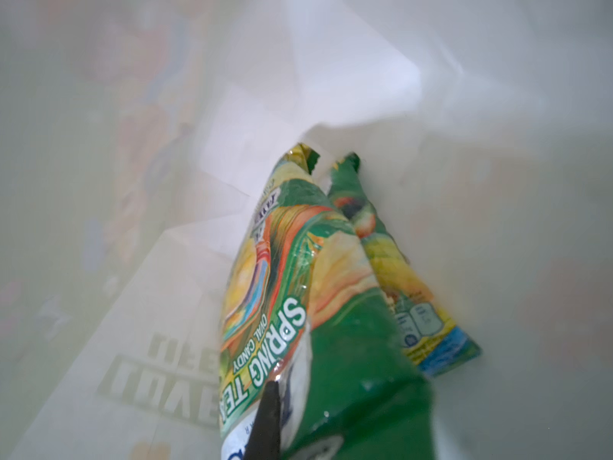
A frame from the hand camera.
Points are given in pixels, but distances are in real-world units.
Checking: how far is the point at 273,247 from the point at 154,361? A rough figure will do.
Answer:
11 centimeters
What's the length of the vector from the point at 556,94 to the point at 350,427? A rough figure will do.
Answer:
17 centimeters
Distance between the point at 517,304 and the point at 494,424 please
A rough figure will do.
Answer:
6 centimeters
